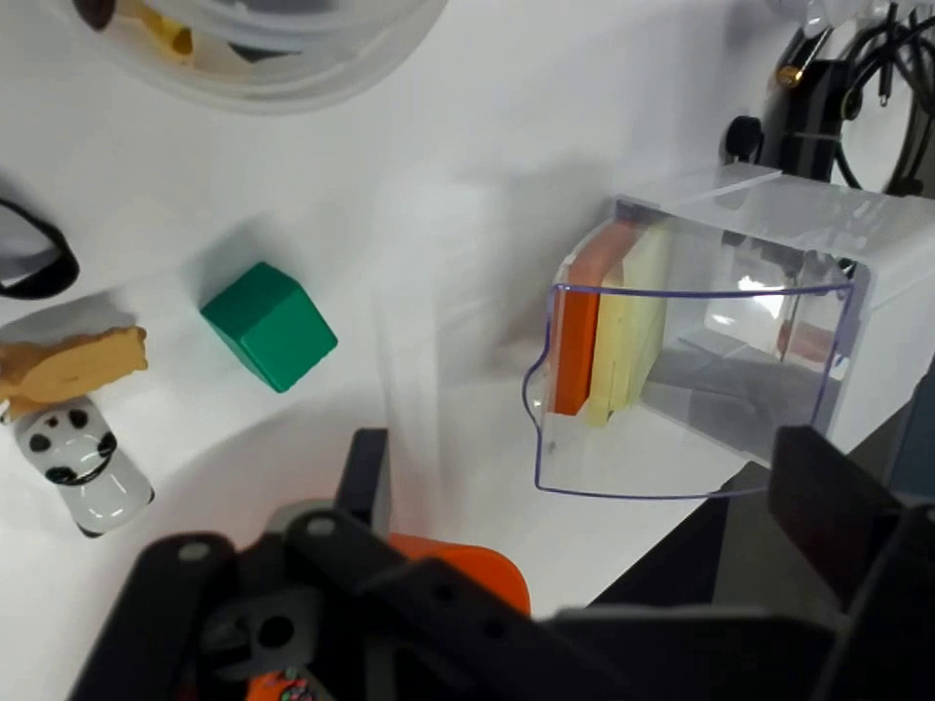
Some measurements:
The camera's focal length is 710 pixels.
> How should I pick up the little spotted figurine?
Grip it gently around its body, since it looks smooth and shiny and could slip or chip.
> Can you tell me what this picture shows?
A black gripper is over a white surface with a few small items scattered on it, beside a see-through bin holding red and pale yellow pieces.
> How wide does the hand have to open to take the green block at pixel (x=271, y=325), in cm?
about 4.2 cm
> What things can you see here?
A green block, a black-and-white spotted figurine, a tan object, a clear-fronted bin, a clear round container, something orange and some black cables.
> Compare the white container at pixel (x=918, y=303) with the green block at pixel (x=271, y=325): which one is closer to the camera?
the green block
